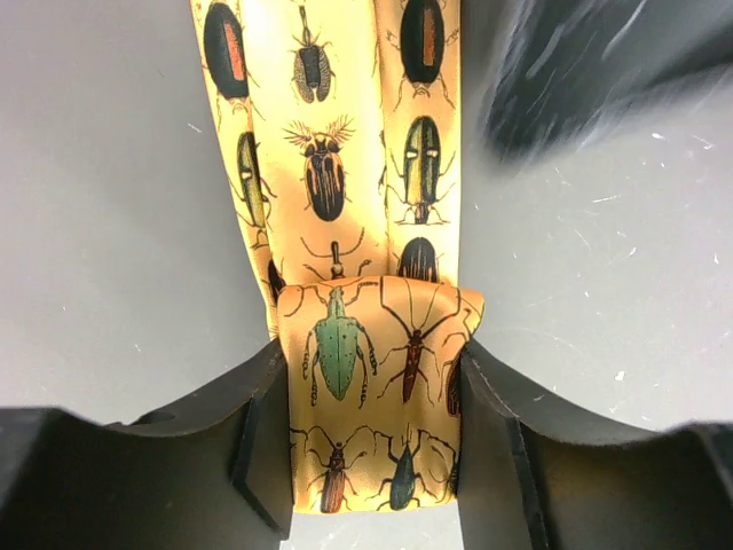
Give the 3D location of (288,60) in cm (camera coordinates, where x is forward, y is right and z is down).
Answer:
(11.9, -2.3, -5.8)

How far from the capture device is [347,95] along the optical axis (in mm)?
122

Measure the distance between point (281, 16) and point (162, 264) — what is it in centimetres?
8.5

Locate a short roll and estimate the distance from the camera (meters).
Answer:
(372, 378), 0.119 meters

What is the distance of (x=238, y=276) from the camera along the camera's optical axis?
0.149 meters

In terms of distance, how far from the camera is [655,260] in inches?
5.59

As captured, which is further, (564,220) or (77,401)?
(77,401)

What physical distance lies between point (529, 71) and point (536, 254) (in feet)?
0.218

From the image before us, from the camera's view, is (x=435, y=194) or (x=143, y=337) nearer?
(x=435, y=194)

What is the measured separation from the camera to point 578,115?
93 millimetres

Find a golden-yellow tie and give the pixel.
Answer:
(332, 172)

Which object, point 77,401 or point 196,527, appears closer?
point 196,527

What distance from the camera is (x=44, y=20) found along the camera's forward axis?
12.4cm

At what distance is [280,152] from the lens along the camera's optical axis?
0.126 meters

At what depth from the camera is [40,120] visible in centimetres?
13.3

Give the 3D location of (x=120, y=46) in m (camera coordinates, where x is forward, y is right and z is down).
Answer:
(0.126, -0.072, -0.065)

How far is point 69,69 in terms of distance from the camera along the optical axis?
128mm

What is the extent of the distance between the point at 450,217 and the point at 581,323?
59 mm

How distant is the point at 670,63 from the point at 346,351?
93mm
